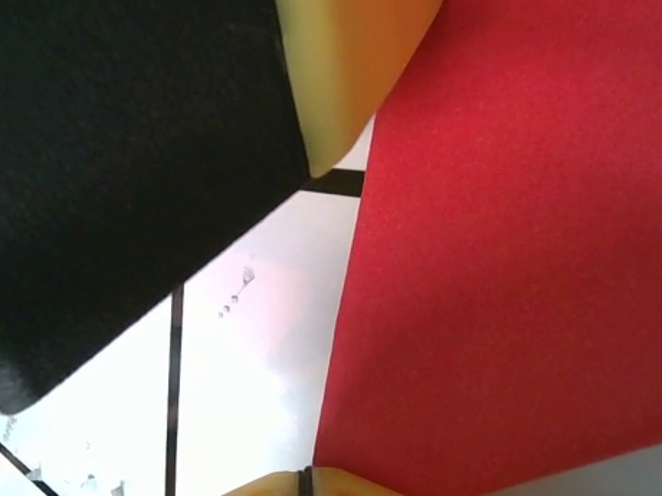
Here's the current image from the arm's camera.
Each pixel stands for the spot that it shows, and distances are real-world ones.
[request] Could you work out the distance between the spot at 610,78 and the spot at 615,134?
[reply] Approximately 6 mm.
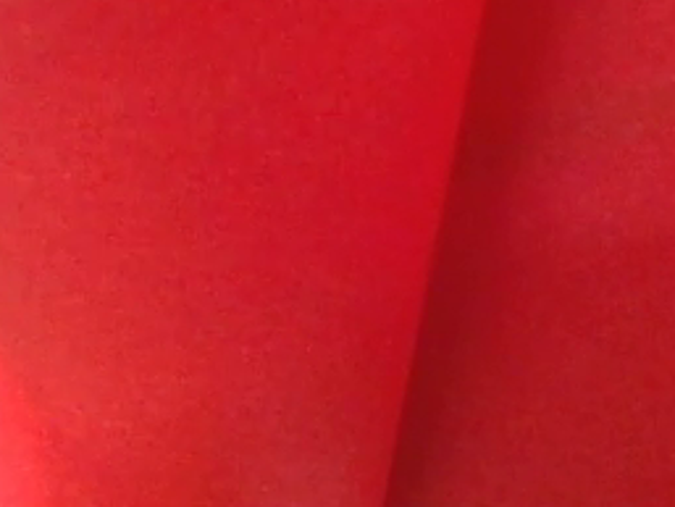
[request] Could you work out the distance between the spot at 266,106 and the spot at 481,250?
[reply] Approximately 19 mm.
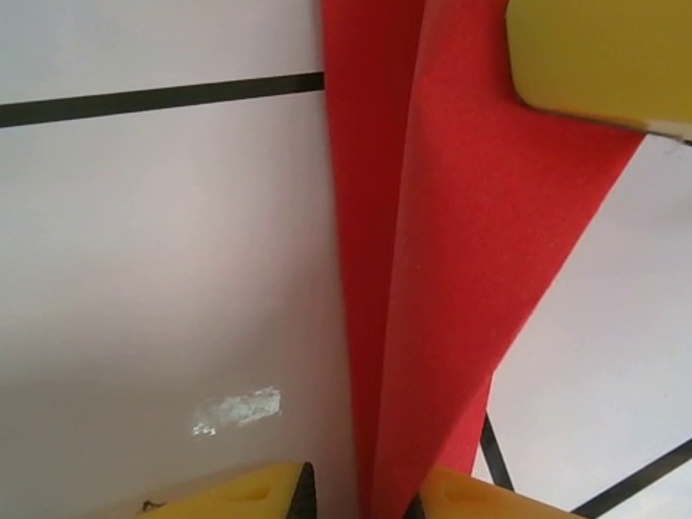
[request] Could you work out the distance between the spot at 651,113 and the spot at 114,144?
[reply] Approximately 81 mm.
